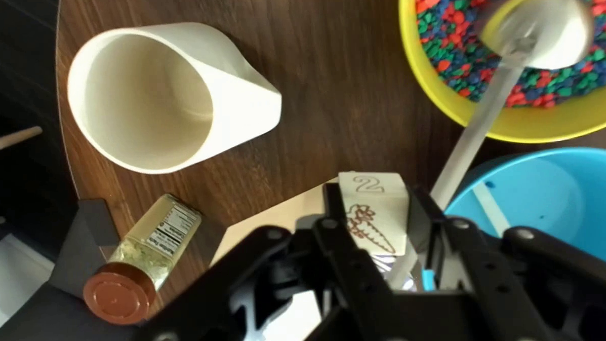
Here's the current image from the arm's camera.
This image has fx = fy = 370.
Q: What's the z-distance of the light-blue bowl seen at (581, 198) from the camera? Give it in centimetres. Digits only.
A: 30.3
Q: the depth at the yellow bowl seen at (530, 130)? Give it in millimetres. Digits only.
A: 238
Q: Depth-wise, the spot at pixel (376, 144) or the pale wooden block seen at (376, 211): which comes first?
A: pale wooden block seen at (376, 211)
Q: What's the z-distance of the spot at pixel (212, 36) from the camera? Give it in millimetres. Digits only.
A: 248
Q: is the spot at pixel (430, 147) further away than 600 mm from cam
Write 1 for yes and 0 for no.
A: 0
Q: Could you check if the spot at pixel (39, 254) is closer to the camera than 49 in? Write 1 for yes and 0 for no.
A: 0
